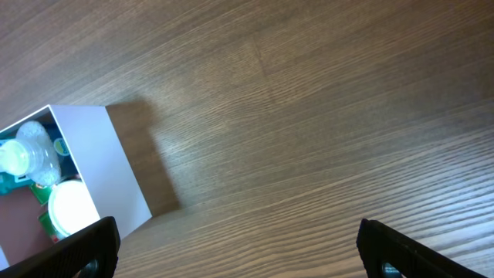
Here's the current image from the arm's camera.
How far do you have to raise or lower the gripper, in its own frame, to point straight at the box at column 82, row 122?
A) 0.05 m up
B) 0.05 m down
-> B
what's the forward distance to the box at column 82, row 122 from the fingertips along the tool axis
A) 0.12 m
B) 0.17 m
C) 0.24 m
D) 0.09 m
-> C
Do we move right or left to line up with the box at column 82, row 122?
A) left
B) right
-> A
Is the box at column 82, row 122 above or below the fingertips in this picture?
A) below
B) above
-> B
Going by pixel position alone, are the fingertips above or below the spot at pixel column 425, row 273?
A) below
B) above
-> B
